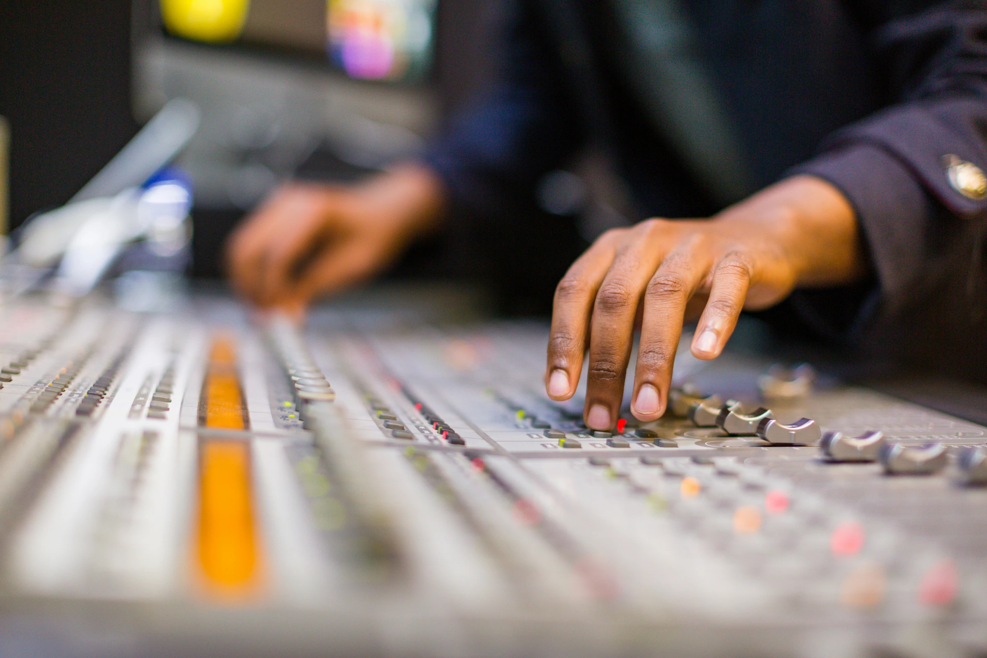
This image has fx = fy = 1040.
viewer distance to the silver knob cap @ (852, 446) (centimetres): 33.9
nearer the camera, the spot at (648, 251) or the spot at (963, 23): spot at (648, 251)
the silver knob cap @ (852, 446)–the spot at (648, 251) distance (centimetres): 11.4
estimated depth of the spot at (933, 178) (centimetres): 44.8
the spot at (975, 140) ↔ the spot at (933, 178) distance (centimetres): 2.9
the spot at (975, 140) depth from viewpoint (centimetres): 45.5
